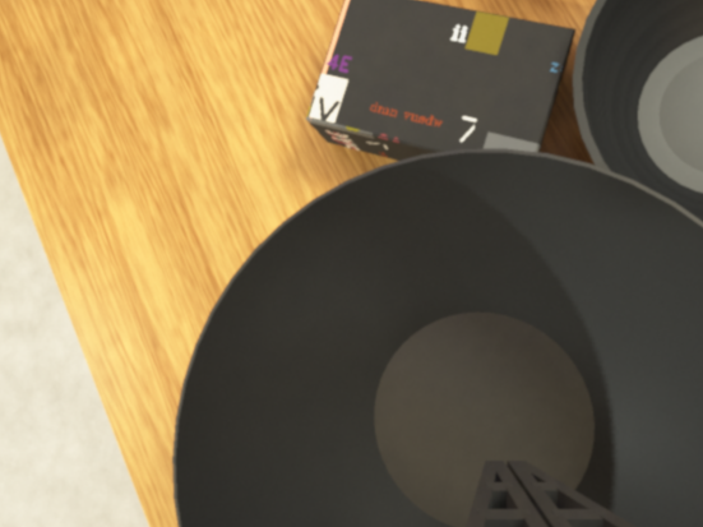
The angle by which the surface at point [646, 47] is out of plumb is 48 deg.
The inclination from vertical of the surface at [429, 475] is 90 deg.
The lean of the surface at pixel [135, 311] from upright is 90 deg.
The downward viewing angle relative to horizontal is 74 deg.
